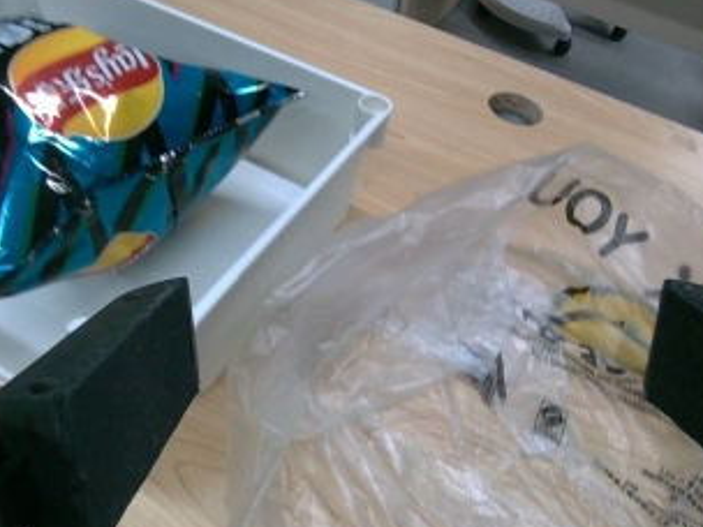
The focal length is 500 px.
From the viewpoint of this photo, pixel (x=502, y=518) is 219mm away.
Between pixel (x=687, y=456) and pixel (x=623, y=287), the greater distance from the camera belongs to pixel (x=623, y=287).
Pixel (x=3, y=52) has a depth from the camera of 209mm.
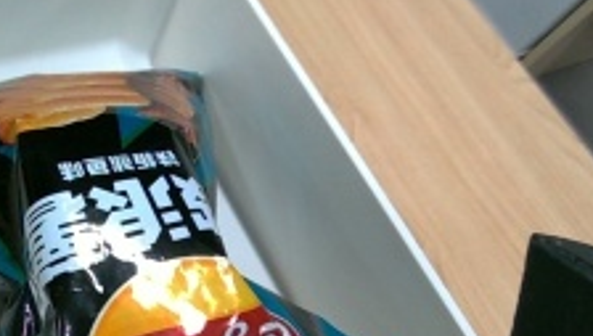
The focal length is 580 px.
From the viewpoint of this photo, pixel (x=152, y=316) is 129mm away.
Between pixel (x=321, y=242) and pixel (x=554, y=141), the greater distance from the camera belongs to pixel (x=554, y=141).
Pixel (x=80, y=109) has a depth from the camera of 167mm.
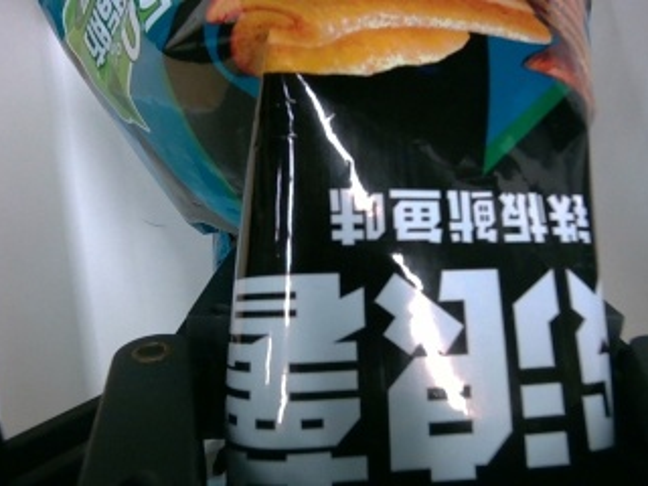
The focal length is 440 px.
From the viewpoint of this photo, pixel (x=616, y=201) is 148mm away.
Between pixel (x=195, y=288) and pixel (x=470, y=221), the greater distance from the camera belongs to pixel (x=195, y=288).
Pixel (x=644, y=173) has a depth from the camera of 136mm.
